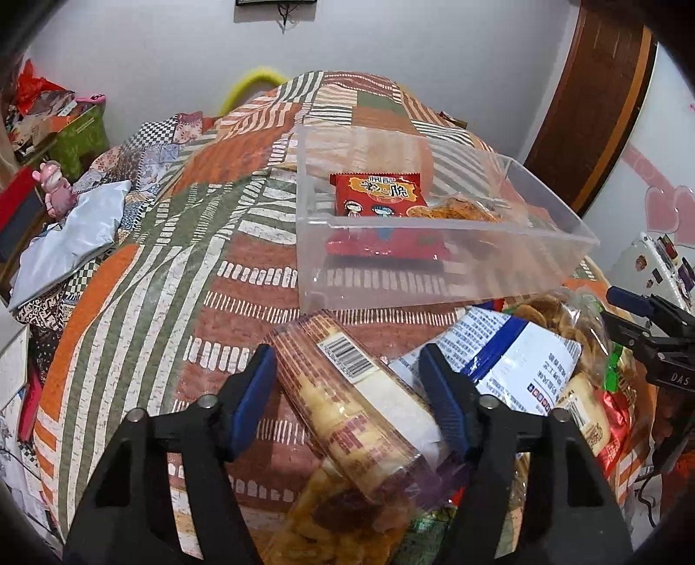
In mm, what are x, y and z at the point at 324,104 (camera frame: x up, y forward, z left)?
(342, 434, 47)

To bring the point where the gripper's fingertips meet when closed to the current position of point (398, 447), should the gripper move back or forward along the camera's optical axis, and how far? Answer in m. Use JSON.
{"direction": "back", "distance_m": 0.057}

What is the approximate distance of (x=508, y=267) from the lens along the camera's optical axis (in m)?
0.16

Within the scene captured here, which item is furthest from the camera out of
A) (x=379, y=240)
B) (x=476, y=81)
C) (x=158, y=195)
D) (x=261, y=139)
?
(x=476, y=81)

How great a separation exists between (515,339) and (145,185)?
92.3 cm

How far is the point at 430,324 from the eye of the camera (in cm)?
17.2

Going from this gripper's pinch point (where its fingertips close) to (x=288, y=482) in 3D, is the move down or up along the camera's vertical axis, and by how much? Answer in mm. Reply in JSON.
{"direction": "down", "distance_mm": 65}

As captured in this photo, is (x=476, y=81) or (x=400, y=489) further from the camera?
(x=476, y=81)

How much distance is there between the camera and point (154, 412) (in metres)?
0.11

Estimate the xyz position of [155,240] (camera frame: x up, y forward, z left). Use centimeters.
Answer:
(3.8, 20.3, 18.3)

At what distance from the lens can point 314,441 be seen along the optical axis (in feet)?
0.39

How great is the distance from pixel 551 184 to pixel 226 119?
2.21 m

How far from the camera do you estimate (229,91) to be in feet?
3.50

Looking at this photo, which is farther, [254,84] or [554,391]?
[254,84]

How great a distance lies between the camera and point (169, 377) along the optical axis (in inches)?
4.93

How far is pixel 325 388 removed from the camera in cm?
9.8

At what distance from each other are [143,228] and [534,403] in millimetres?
388

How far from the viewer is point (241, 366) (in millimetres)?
140

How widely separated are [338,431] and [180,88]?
1654 mm

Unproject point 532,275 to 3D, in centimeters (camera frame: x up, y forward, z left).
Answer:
(0.5, 17.9, -14.9)

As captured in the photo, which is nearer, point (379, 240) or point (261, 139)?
point (379, 240)

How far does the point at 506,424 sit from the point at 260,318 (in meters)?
0.15

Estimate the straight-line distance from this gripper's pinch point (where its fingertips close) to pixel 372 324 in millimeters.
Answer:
40

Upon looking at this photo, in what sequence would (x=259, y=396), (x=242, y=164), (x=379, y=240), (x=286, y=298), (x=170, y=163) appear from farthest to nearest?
(x=170, y=163) > (x=242, y=164) > (x=286, y=298) > (x=379, y=240) > (x=259, y=396)

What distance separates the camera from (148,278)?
16.7 centimetres

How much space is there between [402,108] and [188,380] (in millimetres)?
606

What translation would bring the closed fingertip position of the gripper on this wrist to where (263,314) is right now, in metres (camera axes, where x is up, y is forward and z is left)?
(0.013, 0.036, 0.055)
